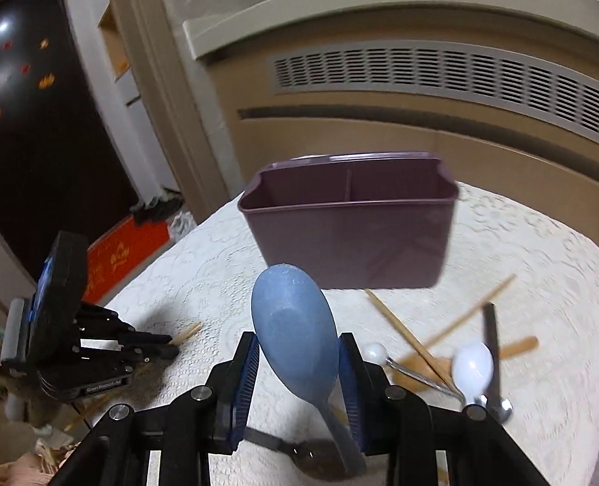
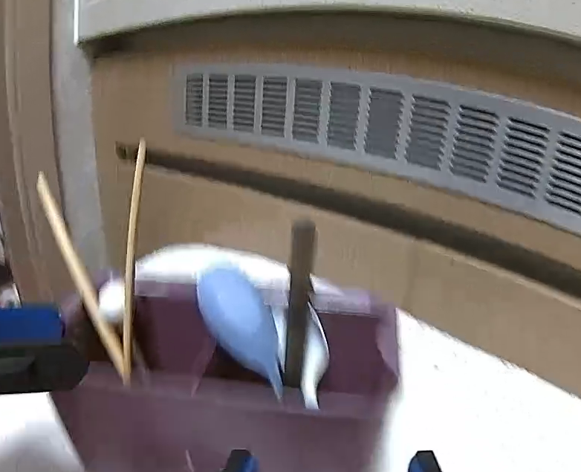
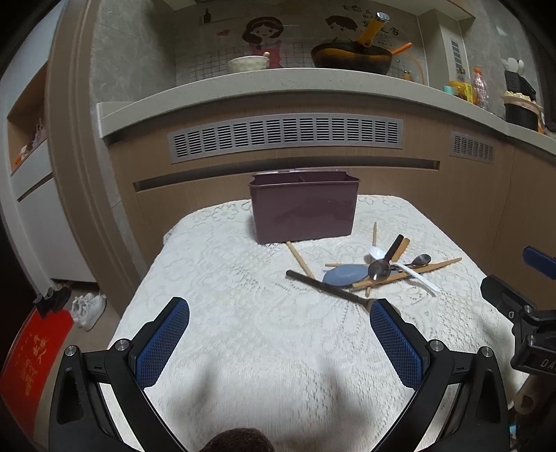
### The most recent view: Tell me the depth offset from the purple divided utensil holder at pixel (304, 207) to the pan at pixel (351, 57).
0.122 meters

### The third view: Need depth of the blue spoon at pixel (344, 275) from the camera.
0.272 meters

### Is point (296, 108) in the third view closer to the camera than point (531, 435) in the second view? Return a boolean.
False

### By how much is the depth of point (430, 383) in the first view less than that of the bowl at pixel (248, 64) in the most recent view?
0.231 meters

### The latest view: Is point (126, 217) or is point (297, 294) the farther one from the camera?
Point (126, 217)

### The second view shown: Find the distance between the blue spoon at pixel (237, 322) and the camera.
0.238 meters

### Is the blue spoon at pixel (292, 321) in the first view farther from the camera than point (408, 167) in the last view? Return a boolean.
False

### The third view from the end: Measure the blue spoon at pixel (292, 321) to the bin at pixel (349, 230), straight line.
0.127 meters

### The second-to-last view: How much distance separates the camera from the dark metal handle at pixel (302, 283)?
0.240 meters

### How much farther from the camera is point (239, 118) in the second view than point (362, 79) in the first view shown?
0.093 meters

